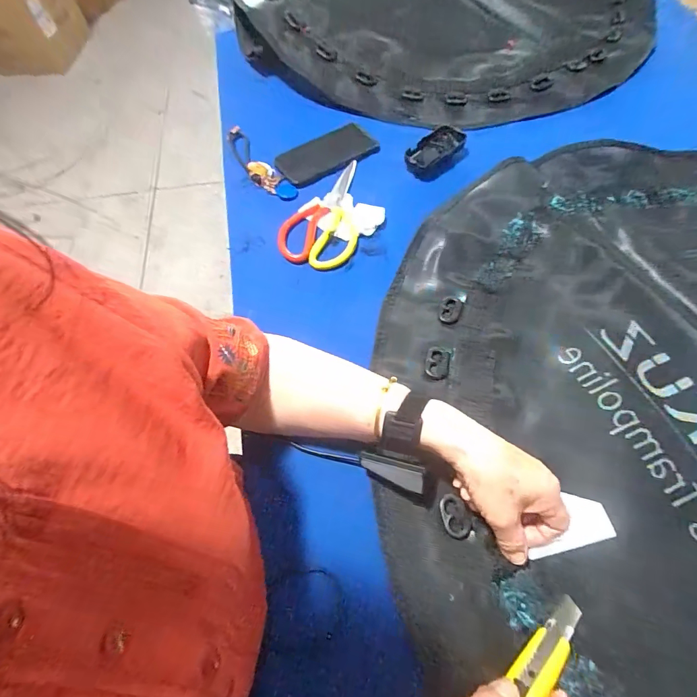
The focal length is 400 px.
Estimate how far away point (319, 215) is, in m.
0.58
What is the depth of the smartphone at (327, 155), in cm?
66.0
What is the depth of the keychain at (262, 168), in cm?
65.0
